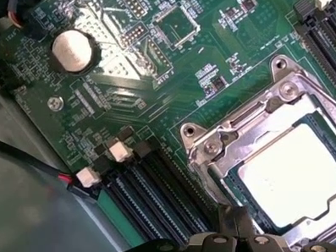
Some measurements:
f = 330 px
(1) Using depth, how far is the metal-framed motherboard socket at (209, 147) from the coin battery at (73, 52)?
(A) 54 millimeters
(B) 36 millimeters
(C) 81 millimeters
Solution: C
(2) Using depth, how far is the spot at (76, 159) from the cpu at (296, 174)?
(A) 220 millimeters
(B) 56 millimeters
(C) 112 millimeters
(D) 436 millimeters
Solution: C
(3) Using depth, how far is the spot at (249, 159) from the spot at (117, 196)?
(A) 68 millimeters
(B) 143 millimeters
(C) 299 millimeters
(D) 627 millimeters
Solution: A
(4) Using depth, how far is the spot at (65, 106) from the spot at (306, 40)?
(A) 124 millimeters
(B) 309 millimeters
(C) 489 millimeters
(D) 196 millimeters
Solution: A
